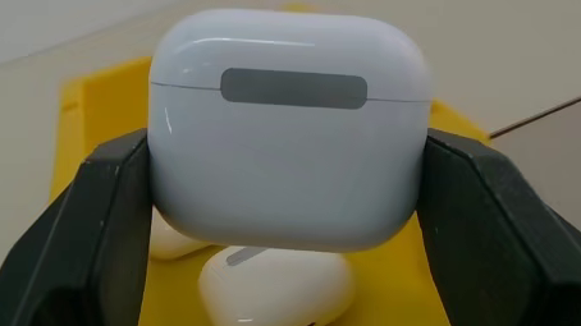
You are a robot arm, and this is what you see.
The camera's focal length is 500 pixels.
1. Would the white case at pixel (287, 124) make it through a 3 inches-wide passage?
Yes
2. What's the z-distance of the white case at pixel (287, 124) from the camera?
3.3 inches
